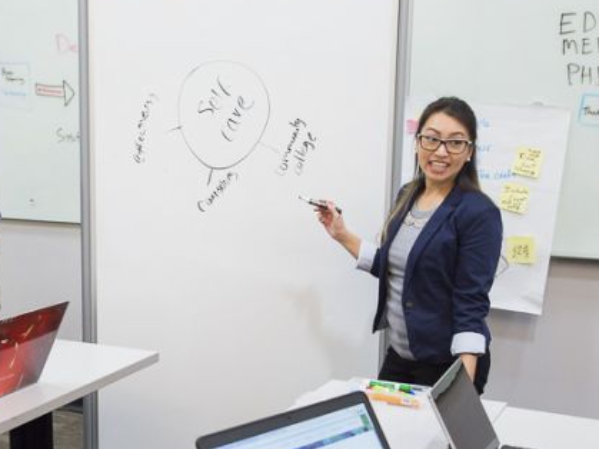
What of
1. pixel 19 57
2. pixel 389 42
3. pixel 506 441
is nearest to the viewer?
pixel 506 441

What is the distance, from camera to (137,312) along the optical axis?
9.96 ft

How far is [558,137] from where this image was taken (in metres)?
3.20

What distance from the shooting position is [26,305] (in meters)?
4.09

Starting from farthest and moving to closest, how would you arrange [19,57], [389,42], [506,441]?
[19,57]
[389,42]
[506,441]

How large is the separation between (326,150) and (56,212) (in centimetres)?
153

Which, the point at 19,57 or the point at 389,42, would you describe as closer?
the point at 389,42

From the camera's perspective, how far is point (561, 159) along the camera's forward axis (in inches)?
126

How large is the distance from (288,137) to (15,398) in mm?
1296

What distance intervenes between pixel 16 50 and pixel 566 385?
2611mm

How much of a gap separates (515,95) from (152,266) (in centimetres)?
136

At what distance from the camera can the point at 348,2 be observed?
2.96 m

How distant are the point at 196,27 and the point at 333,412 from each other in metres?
1.88

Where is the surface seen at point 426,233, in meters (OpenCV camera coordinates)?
(0.35, 0.03, 2.57)

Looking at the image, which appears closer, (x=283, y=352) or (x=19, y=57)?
(x=283, y=352)

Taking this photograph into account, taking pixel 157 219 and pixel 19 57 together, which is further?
pixel 19 57

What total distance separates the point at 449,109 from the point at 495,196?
2.57ft

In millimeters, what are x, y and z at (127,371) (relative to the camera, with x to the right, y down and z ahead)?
(-460, 393, 2405)

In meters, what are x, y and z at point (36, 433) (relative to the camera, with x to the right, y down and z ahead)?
(-0.74, 0.59, 2.49)

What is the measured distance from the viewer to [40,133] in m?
3.94

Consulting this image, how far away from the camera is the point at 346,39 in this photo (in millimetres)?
2967

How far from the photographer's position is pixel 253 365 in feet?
10.0

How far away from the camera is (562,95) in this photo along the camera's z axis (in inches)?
126
